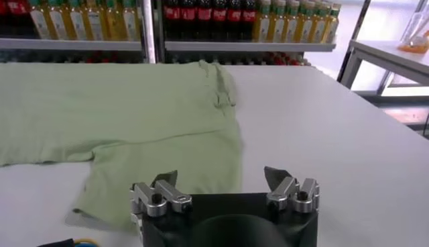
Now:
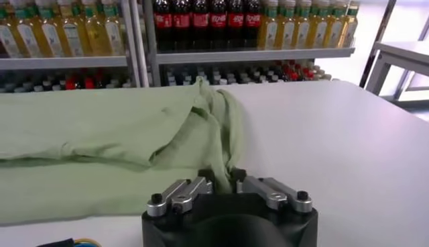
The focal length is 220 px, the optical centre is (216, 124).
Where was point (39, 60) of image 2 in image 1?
[65, 42]
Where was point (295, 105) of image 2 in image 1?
[271, 78]
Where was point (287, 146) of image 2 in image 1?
[260, 99]
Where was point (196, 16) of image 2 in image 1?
[200, 10]
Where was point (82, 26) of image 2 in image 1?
[103, 14]
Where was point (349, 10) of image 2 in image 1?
[332, 11]
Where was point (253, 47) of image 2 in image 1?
[248, 40]
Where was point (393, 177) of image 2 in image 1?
[319, 116]
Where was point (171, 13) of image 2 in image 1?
[179, 6]
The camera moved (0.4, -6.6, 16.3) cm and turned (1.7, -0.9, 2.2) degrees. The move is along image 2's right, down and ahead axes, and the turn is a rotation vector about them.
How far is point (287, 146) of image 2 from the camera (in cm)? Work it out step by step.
Same point in image 1: (260, 99)
Lens distortion: small
Corrected for the turn = (260, 99) rotated by (-1.7, 0.9, -2.2) degrees = (263, 104)
Shift in y = 104 - 146 = -42 px
Pixels from centre = 104 - 124 = -20 px
Depth = (focal length * move down - pixels from centre * move ahead) / shift = (220 * (-6.6) - (-20) * 16.3) / (-42) = (-1452 - (-326)) / (-42) = -1126 / (-42) = 26.8 cm
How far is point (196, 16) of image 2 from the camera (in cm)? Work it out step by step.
Same point in image 1: (200, 10)
Lens distortion: small
Corrected for the turn = (200, 10) rotated by (-1.7, 0.9, -2.2) degrees = (200, 19)
Shift in x = 200 - 196 = 4 px, too small to triangulate
Estimated depth ~ 84.8 cm
